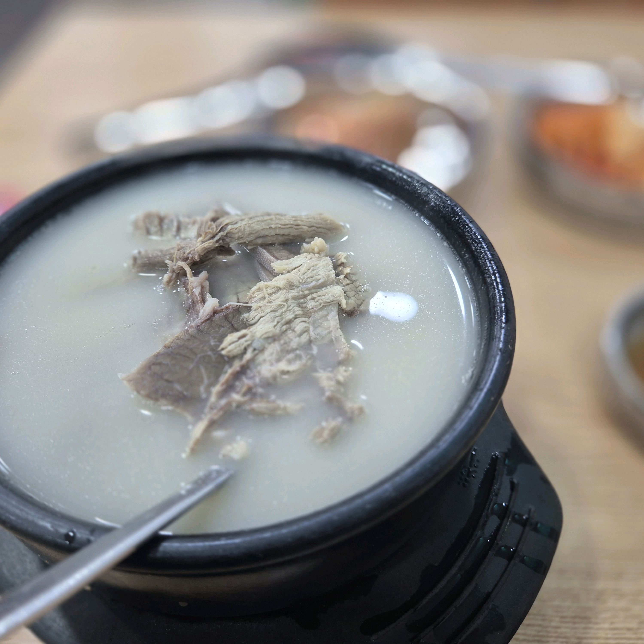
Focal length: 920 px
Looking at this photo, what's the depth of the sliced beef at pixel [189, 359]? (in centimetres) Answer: It's 25.9 centimetres away.
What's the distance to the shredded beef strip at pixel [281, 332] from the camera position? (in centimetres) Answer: It's 26.5 centimetres away.
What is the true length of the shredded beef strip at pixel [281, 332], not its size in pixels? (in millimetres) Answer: 69 millimetres.
